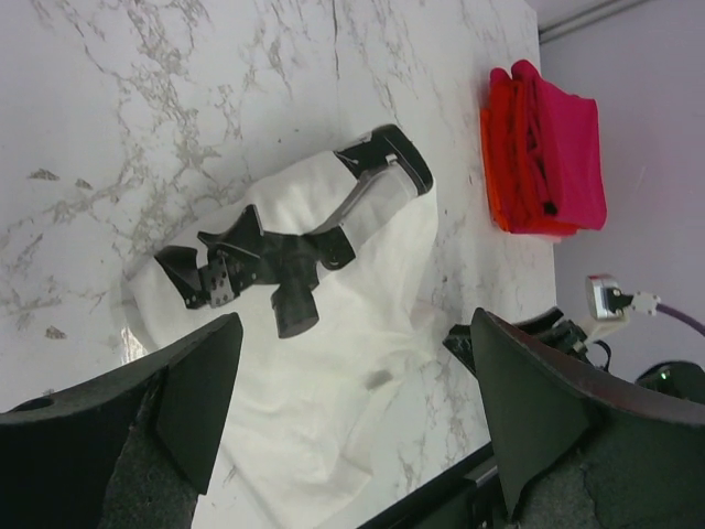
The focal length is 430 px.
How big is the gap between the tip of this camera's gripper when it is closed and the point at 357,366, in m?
0.274

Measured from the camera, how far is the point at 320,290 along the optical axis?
334 mm

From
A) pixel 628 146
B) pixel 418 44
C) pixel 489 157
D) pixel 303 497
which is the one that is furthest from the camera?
pixel 628 146

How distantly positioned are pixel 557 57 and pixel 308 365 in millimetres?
801

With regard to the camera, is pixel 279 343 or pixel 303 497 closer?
pixel 279 343

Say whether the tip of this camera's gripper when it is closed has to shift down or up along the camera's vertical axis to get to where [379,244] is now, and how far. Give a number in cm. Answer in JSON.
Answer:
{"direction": "up", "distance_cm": 3.5}

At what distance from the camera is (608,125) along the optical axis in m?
0.772

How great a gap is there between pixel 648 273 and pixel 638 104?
0.295m

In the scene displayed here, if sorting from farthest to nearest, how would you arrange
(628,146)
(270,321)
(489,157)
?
(628,146), (489,157), (270,321)

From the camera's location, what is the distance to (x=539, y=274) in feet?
2.394

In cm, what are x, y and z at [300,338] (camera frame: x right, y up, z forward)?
(-4.6, -5.7, 34.0)

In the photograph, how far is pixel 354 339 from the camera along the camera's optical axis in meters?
0.385

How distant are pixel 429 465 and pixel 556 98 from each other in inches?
20.04

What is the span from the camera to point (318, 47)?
1.320 feet

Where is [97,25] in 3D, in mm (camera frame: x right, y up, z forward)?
(-165, 152, 270)

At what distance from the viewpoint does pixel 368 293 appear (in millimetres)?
354

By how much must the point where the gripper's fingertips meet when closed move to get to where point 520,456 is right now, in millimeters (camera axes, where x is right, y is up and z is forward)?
(40, -27, -47)

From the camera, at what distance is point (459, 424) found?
21.15 inches

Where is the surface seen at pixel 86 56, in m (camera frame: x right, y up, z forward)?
(-0.169, 0.130, 0.265)

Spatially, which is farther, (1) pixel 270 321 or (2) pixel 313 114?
(2) pixel 313 114

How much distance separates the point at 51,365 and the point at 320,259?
0.585ft

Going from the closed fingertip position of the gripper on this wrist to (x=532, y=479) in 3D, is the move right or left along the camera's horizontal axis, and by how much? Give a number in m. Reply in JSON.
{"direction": "right", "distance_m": 0.041}

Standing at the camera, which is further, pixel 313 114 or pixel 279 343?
pixel 313 114

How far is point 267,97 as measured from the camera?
358 mm

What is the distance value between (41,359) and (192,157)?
16.0cm

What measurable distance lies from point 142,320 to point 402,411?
0.288m

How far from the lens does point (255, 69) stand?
35.1cm
